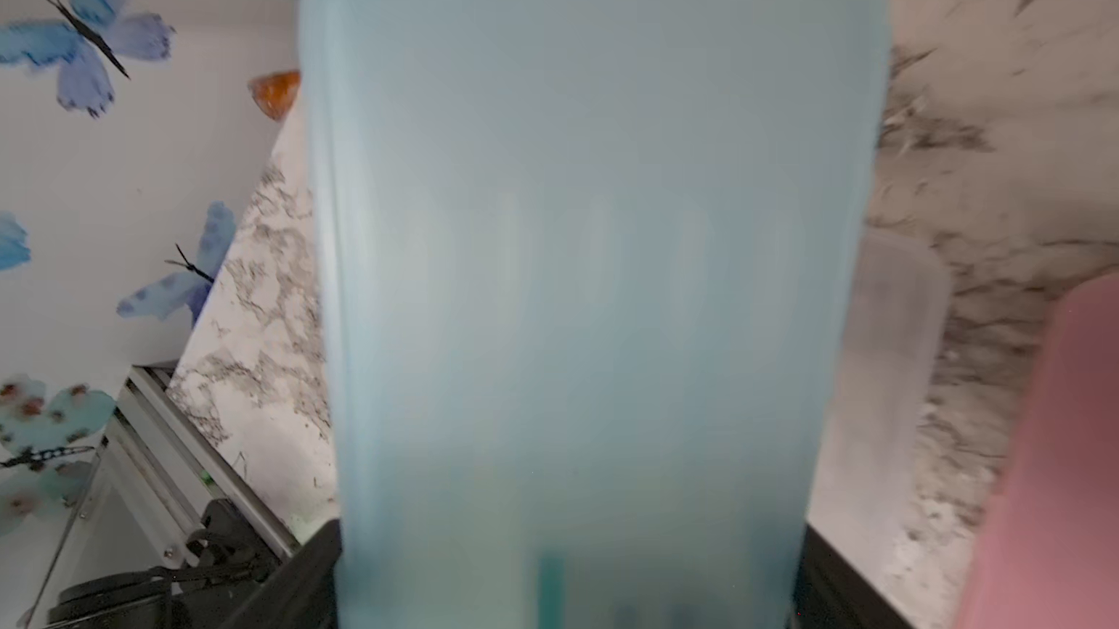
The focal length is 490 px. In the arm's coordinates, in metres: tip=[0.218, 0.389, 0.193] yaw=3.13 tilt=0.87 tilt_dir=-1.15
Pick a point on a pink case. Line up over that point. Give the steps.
Pink case: pixel (1098, 620)
Going straight down, the gripper lands at: (708, 480)
Gap right in the image: about 0.139 m
Gap up in the image: about -0.040 m
Image right, in the arm's axes = (cos(yaw), sin(yaw)) = (cos(3.13), sin(3.13)) = (-1.000, 0.012)
Image up, in the arm's axes = (-sin(yaw), cos(yaw)) = (-0.012, -1.000)
Move = gap right * image right + gap up * image up = 0.139 * (-1.000, 0.012) + (-0.040) * (-0.012, -1.000) = (-0.139, 0.042) m
Goal = tip + move = (0.218, 0.389) + (-0.139, 0.042) = (0.079, 0.431) m
Distance to move = sqrt((-0.139)^2 + 0.042^2) = 0.145 m
Lined up already (within 0.02 m)? 0.145 >= 0.02, so no
